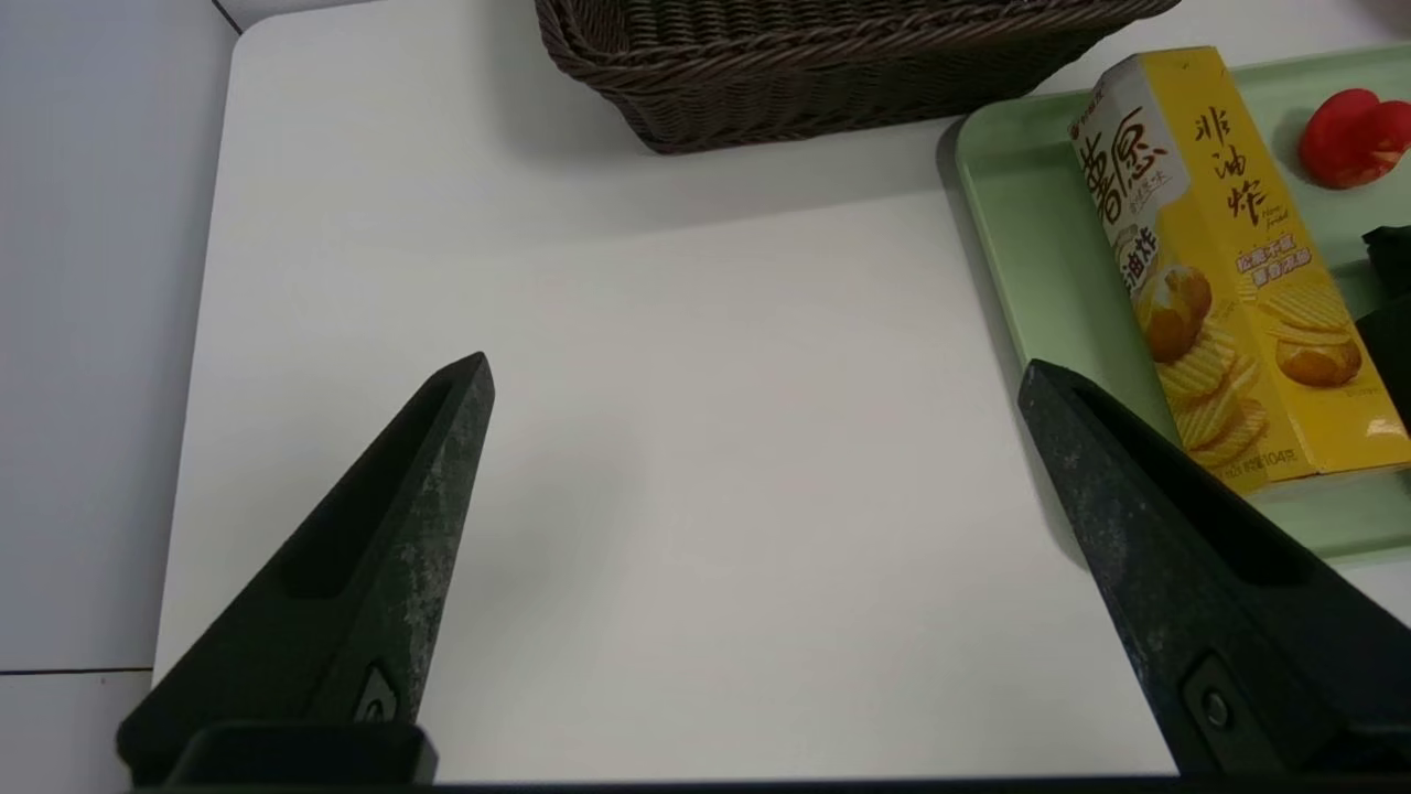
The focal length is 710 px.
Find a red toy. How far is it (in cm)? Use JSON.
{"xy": [1354, 145], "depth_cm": 35.6}
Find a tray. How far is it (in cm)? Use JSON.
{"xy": [1345, 516], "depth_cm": 31.7}
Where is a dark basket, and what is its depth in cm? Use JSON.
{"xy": [728, 73], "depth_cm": 30.8}
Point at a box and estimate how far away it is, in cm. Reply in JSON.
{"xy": [1271, 384], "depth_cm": 27.8}
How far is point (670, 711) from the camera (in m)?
0.31
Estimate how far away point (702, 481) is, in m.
0.34
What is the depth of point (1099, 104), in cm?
35.7
